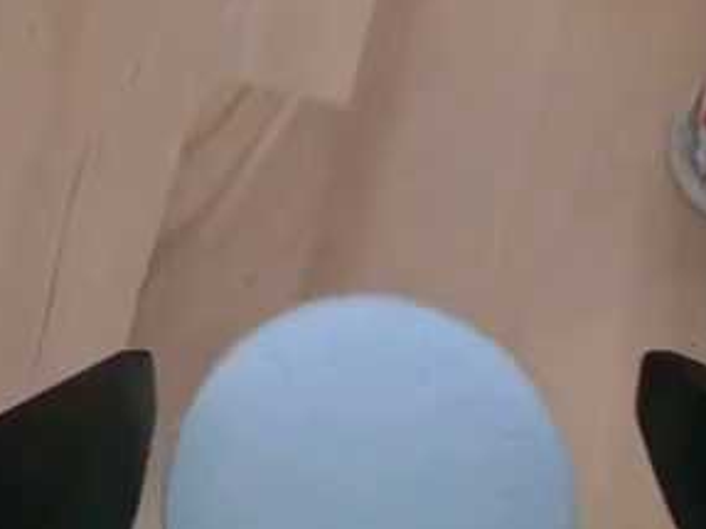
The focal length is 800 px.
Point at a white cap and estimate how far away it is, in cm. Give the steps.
Location: (370, 485)
Edges: (166, 488), (571, 488)
Size in the image = 571 - 166 = 405 px
True size ≈ 4.7 cm
Depth = focal length · true size / size in the image = 800 · 4.7 / 405 = 9.3 cm
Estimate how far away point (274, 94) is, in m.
0.249
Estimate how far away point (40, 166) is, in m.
0.244
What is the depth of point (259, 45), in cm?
25.3
